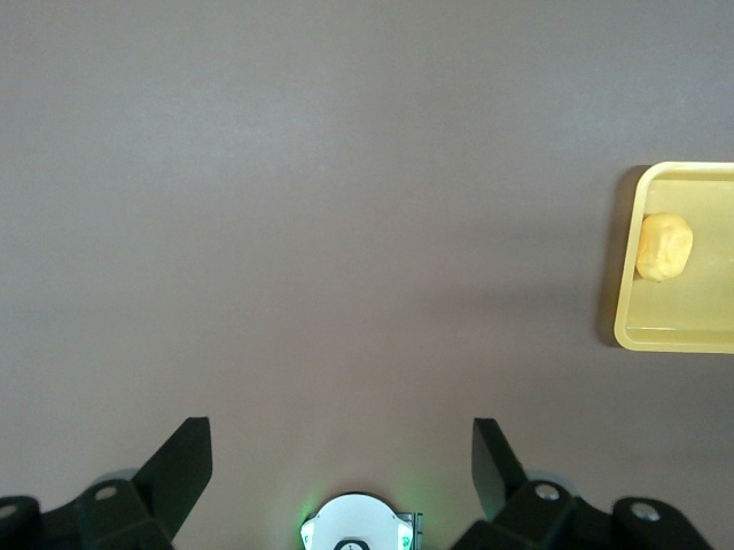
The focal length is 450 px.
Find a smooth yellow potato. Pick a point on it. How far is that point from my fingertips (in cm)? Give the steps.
Where the fingertips would meet: pixel (342, 447), depth ≈ 16.4 cm
Smooth yellow potato: pixel (666, 235), depth ≈ 58.2 cm
Forward = object depth - fingertip depth = 58.2 - 16.4 = 41.8 cm
Right of the fingertips ≈ 40.2 cm
Down from the fingertips ≈ -12.1 cm
Straight-line distance = √(forward² + right² + down²) = √(41.8² + 40.2² + (-12.1)²) = 59.2 cm
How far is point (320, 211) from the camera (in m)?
0.630
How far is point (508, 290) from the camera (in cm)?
64.3
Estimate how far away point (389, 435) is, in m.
0.708
